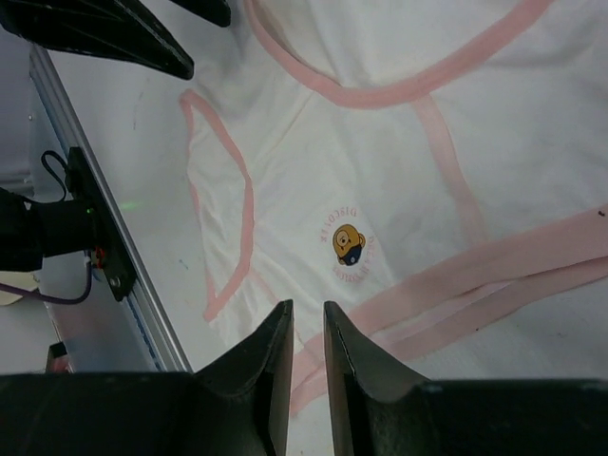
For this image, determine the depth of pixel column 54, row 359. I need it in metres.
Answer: 0.76
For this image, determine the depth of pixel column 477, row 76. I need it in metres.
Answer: 0.14
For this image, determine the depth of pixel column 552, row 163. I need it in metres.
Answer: 0.13
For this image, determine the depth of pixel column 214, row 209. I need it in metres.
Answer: 0.28
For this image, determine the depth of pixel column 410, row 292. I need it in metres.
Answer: 0.18
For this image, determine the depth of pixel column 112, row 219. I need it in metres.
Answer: 0.44
